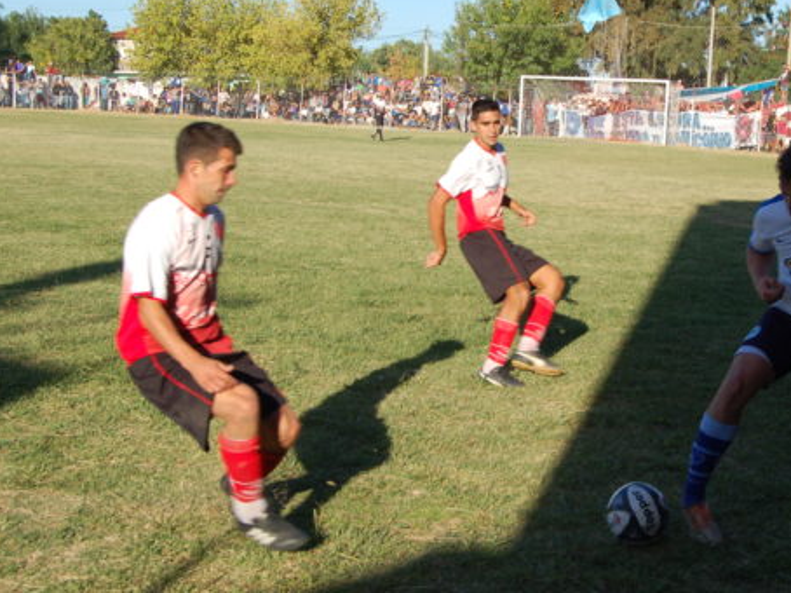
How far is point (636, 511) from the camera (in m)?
3.912
